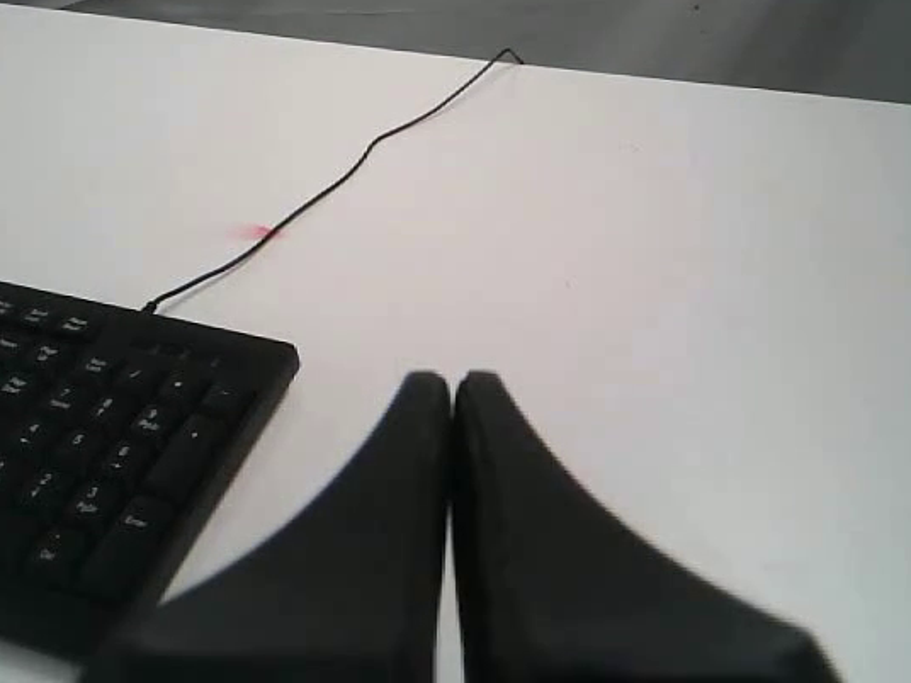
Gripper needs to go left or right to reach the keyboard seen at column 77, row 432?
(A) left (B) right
A
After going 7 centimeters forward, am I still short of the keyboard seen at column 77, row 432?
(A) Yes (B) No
A
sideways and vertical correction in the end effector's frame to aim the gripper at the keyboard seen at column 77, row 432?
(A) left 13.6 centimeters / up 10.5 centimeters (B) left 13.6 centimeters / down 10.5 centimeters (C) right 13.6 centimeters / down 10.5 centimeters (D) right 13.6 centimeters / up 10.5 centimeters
B
